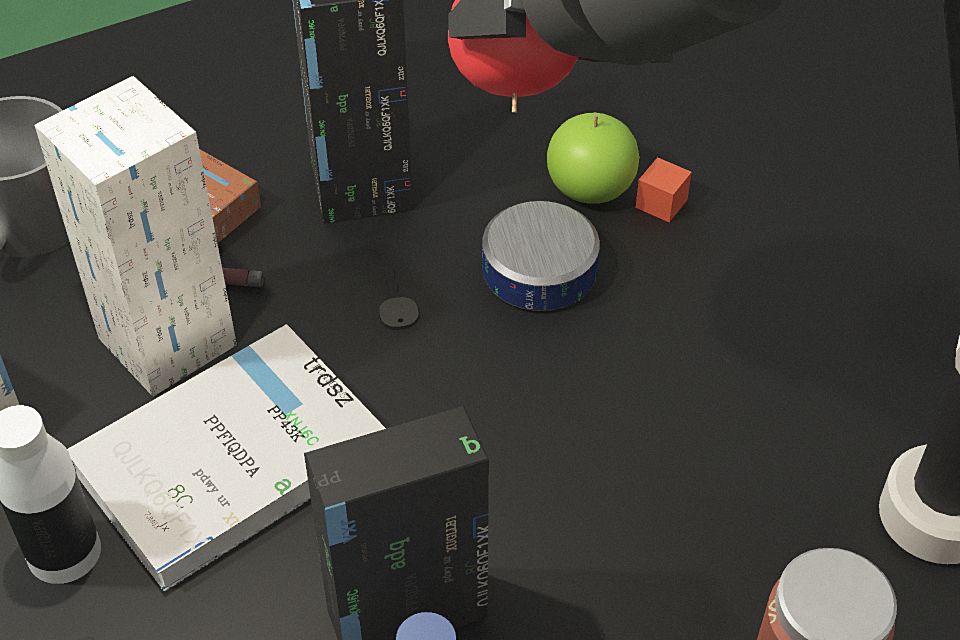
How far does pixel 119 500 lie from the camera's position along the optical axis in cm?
92.9

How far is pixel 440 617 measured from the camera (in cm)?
74.4

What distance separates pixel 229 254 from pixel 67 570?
0.289 meters

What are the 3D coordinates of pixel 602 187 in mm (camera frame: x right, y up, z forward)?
(91, 99, 1098)

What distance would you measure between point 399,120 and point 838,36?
0.436 metres

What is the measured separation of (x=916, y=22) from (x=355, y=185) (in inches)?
20.98

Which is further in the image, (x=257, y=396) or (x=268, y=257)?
(x=268, y=257)

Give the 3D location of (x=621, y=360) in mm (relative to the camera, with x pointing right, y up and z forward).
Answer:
(99, -28, 1033)

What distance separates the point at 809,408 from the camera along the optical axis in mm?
1006

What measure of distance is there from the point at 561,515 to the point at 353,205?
307 mm

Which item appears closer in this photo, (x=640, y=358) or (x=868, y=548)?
(x=868, y=548)

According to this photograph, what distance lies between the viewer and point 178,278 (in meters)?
0.957

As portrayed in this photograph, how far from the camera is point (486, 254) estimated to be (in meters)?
1.057

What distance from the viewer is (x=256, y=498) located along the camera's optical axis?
931 mm

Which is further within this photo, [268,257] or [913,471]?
[268,257]

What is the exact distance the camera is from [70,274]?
108.7 centimetres

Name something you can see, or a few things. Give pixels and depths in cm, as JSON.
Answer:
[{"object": "book", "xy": [218, 454], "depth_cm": 95.3}]

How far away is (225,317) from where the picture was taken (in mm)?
1014
